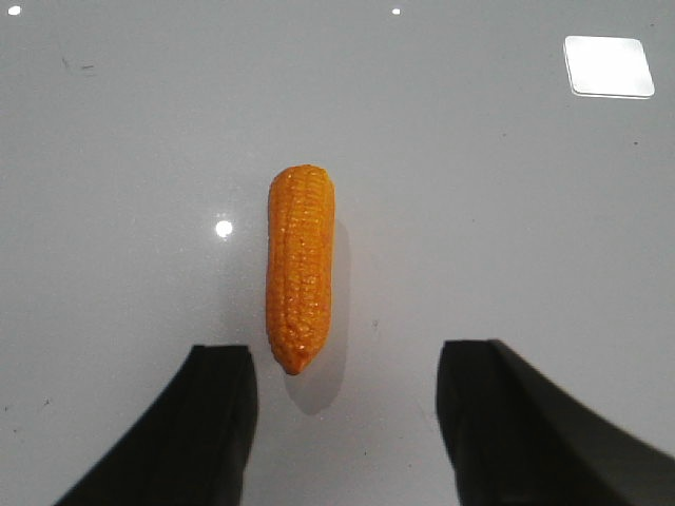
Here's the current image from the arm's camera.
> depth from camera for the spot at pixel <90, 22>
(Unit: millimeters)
Its depth is about 473 mm.
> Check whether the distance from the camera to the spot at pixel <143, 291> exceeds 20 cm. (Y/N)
Y
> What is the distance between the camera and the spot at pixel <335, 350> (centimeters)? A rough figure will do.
The spot at pixel <335, 350> sits about 32 cm away.
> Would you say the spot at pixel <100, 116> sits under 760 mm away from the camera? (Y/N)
Y
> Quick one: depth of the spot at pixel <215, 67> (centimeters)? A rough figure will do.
Somewhere near 45 cm.
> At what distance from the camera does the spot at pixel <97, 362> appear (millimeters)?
Roughly 320 mm from the viewpoint.
